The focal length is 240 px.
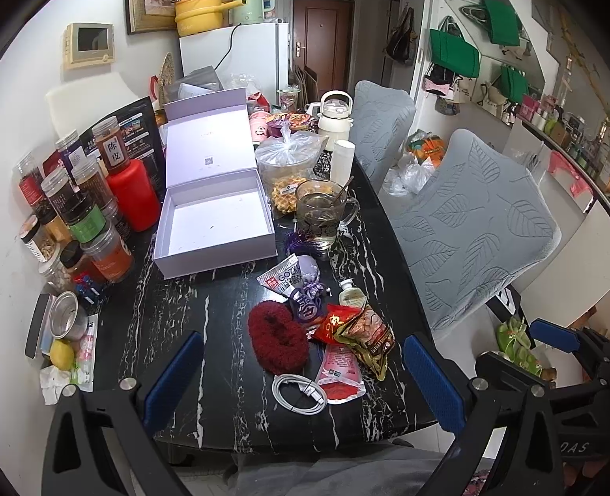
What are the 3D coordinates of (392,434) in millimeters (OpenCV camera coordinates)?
(125, 257, 247)

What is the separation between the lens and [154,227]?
0.49 meters

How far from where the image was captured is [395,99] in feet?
2.35

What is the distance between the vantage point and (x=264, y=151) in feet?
1.73

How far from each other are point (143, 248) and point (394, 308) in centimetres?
52.2

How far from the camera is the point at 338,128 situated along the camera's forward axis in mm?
656

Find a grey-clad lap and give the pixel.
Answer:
(342, 480)

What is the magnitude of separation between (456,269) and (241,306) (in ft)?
1.68

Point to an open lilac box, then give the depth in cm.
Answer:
(216, 227), 48.5 cm

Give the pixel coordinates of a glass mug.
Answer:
[322,212]

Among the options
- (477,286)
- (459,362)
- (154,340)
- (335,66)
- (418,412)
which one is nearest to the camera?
(418,412)

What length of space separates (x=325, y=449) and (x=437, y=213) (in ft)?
2.09

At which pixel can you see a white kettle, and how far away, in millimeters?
(334, 113), 626 millimeters

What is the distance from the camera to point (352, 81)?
3.12 metres

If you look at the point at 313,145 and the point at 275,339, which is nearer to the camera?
the point at 275,339

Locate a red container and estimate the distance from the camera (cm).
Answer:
(133, 192), 40.9 cm

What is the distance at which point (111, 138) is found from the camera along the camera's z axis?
326mm

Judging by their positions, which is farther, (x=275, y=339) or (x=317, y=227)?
(x=317, y=227)

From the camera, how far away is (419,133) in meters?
1.82

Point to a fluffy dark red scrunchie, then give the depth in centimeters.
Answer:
[277,340], 29.8 centimeters

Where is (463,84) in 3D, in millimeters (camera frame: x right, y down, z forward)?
(1335, -1401, 1359)

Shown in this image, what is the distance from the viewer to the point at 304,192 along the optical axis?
41.8cm

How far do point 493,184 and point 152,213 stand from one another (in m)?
0.84
